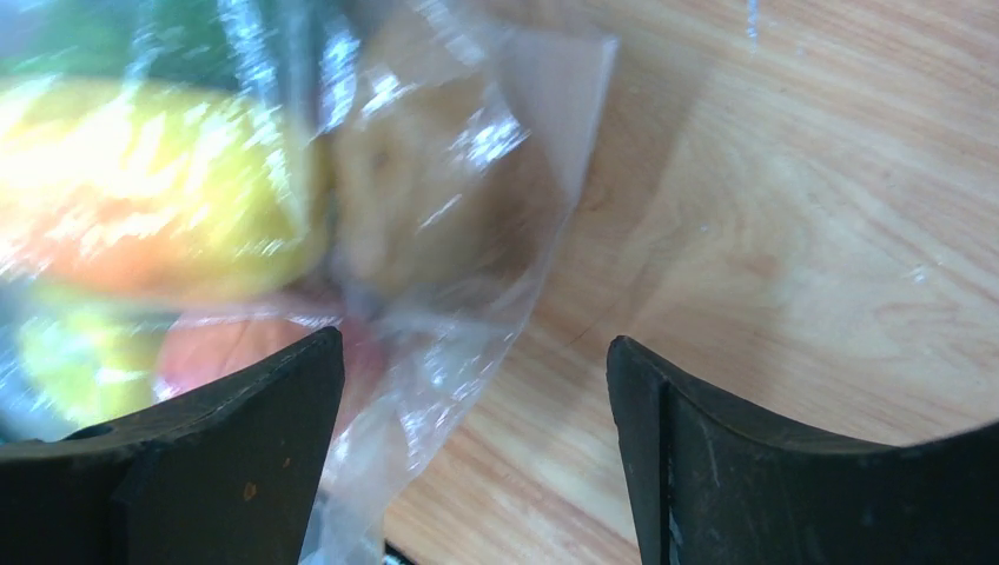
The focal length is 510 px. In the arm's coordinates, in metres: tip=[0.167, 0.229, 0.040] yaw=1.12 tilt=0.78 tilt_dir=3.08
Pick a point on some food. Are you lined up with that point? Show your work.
Food: at (164, 179)
Going straight down, the gripper lands at: (500, 323)
Error right in the image: about -0.094 m
Error up in the image: about 0.048 m
Image right, in the arm's axes = (cos(yaw), sin(yaw)) = (cos(1.12), sin(1.12)) = (0.436, 0.900)
Image up, in the arm's axes = (-sin(yaw), cos(yaw)) = (-0.900, 0.436)
Move = error right * image right + error up * image up = -0.094 * (0.436, 0.900) + 0.048 * (-0.900, 0.436) = (-0.084, -0.064) m
New position = tip + move = (0.167, 0.229) + (-0.084, -0.064) = (0.083, 0.165) m
Distance to move = sqrt((-0.084)^2 + (-0.064)^2) = 0.106 m
Lined up (within 0.02 m)? 0.106 >= 0.02, so no
